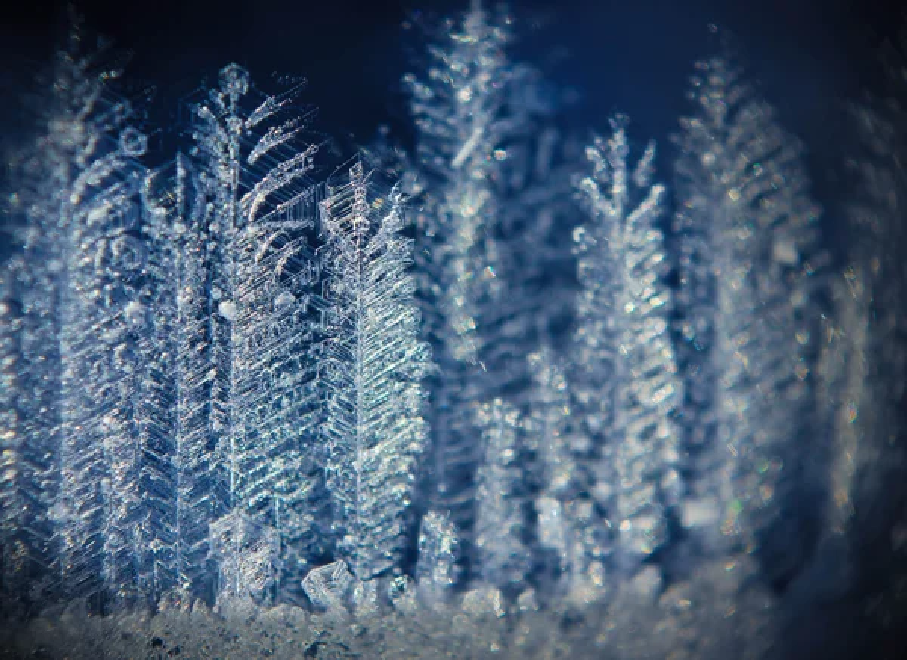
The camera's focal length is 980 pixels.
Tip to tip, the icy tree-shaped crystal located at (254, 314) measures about 1.0 centimetres.
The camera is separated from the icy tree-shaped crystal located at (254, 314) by 1.9 centimetres.
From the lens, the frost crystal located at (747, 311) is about 2.0 centimetres away.
